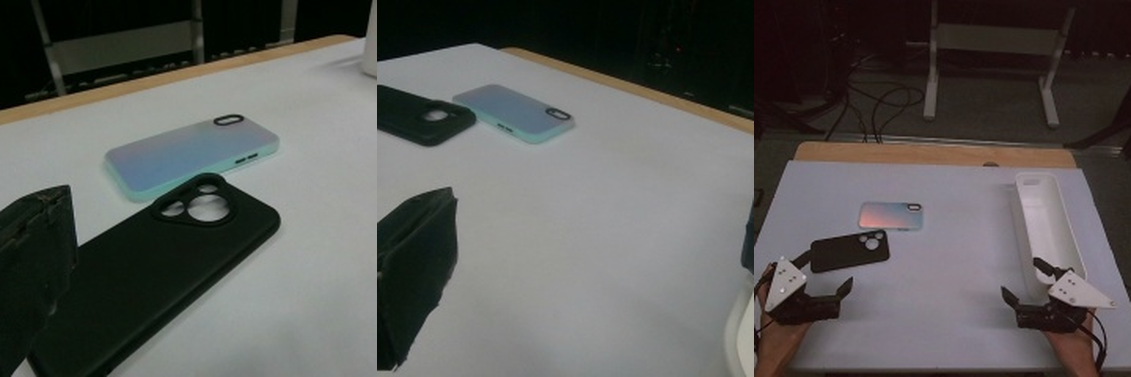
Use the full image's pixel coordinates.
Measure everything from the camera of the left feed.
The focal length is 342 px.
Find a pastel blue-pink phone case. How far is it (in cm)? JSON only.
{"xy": [190, 154], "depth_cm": 29.4}
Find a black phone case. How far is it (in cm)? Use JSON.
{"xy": [167, 266], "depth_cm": 19.7}
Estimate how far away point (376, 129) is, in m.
0.34
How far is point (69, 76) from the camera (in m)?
1.63
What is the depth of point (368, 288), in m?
0.19
